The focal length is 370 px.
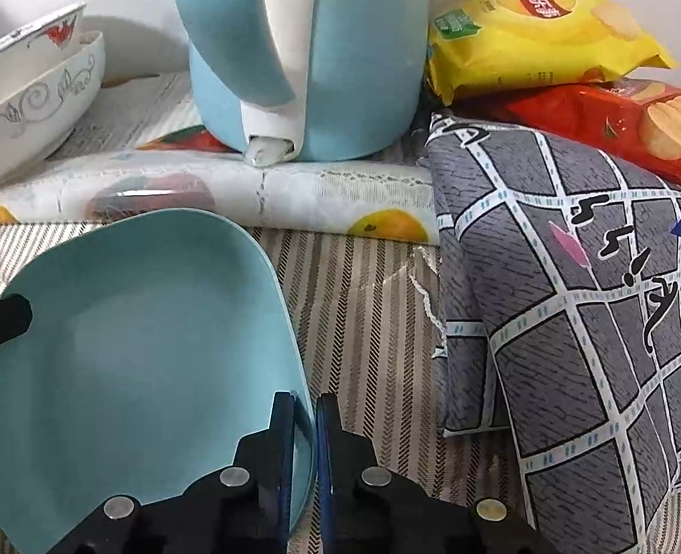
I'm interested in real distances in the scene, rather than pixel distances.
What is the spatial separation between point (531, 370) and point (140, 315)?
161mm

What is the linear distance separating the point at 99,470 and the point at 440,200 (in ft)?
0.621

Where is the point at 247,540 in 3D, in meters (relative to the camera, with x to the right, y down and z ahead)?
(-0.017, 0.052, 0.058)

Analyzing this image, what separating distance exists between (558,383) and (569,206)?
0.268ft

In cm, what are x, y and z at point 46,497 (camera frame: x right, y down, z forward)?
(-12.6, 9.4, 10.1)

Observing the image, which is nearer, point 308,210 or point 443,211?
point 443,211

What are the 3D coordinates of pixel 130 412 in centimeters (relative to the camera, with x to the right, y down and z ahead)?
(-9.3, 5.9, 13.8)

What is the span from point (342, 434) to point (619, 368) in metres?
0.096

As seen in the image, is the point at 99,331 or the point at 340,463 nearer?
the point at 340,463

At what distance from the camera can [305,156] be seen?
188 mm

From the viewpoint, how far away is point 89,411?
13.3cm

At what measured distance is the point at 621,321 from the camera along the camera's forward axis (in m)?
0.125

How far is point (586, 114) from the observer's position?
6.99 inches

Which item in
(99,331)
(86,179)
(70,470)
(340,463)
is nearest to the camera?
(340,463)

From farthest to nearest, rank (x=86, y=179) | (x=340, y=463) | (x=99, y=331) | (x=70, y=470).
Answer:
(x=86, y=179), (x=99, y=331), (x=70, y=470), (x=340, y=463)

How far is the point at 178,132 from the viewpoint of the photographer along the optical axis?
23.5 centimetres

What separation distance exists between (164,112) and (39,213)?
0.418 ft

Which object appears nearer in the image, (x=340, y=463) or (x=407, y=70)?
(x=340, y=463)

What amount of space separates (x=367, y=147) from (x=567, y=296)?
138mm

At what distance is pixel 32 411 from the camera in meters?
0.118

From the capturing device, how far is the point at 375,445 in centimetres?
13.9

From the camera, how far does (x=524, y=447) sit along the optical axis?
0.102m

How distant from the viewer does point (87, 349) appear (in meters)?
0.144
